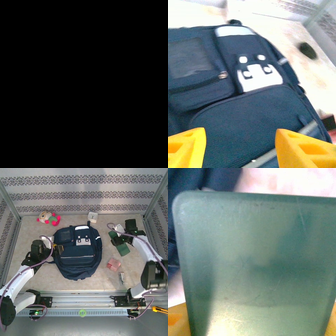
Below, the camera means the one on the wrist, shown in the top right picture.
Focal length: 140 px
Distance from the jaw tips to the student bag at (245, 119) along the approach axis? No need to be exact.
Approximately 4 inches.
